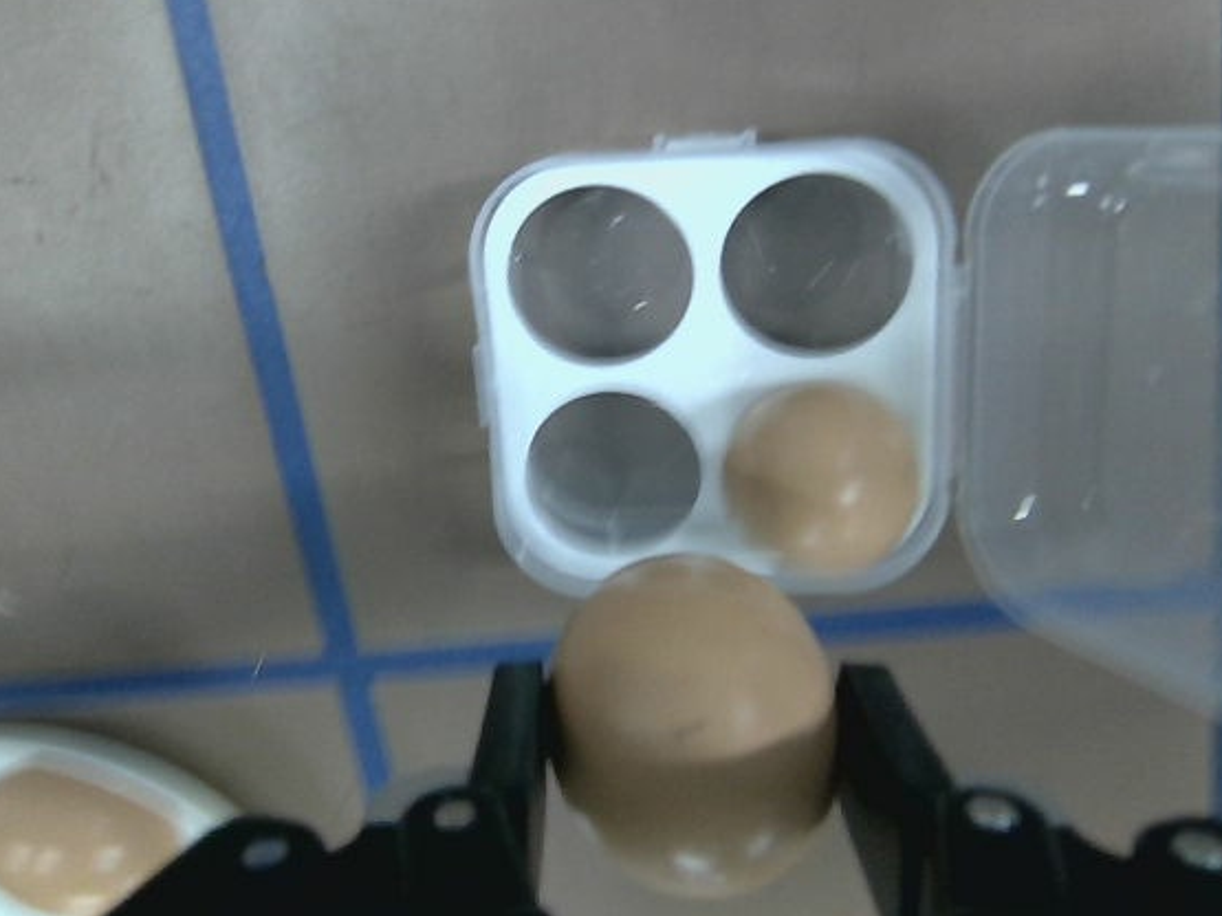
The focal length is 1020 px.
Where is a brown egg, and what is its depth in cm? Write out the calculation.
Location: (690, 677)
Opposite edges: (561, 729), (834, 721)
Size in pixels = √((834 - 561)² + (729 - 721)²) = 273 px
Actual size ≈ 3.7 cm
Depth = focal length · actual size / size in pixels = 1020 · 3.7 / 273 = 13.8 cm
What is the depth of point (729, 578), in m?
0.147
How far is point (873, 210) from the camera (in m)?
0.225
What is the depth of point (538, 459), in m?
0.251
